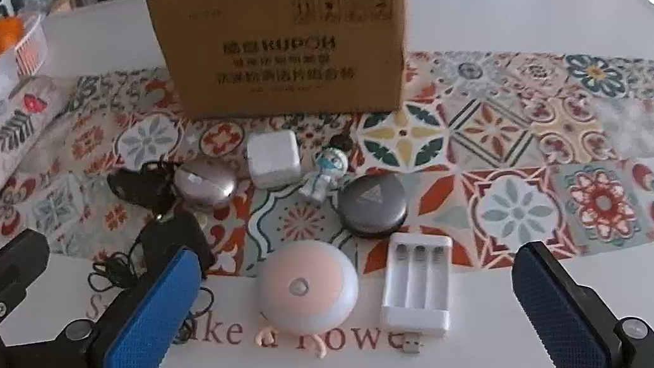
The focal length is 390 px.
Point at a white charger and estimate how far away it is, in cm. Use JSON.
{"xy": [273, 153], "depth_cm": 32.8}
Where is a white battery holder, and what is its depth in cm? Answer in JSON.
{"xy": [417, 278], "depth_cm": 26.7}
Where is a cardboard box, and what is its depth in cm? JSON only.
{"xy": [270, 24], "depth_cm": 31.7}
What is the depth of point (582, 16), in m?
0.551
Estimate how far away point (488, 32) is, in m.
0.508
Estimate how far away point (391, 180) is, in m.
0.309
